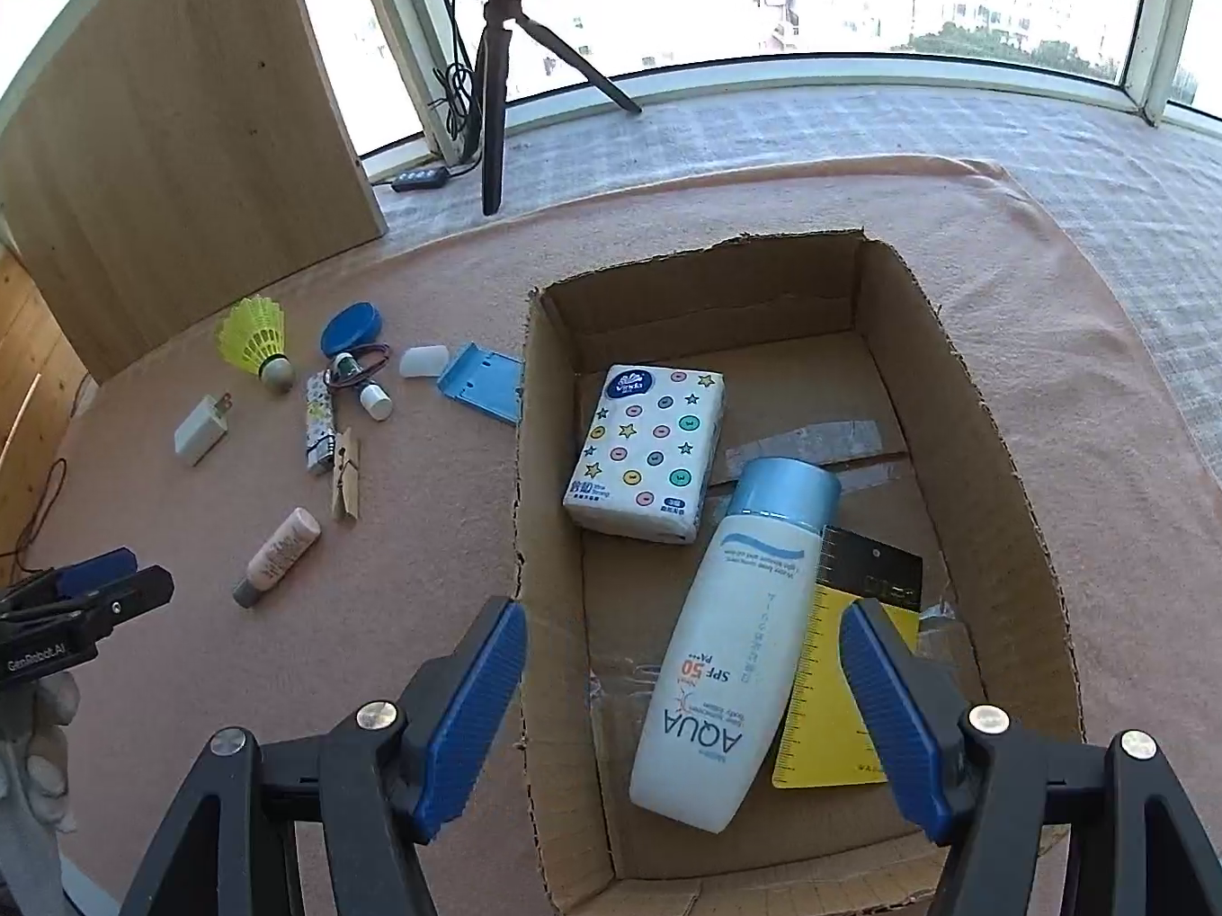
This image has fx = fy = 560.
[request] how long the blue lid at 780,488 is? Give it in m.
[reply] 0.040
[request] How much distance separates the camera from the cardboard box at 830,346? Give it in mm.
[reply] 279
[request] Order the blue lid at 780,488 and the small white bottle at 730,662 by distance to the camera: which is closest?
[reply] small white bottle
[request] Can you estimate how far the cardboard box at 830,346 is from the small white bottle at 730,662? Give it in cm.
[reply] 17.4
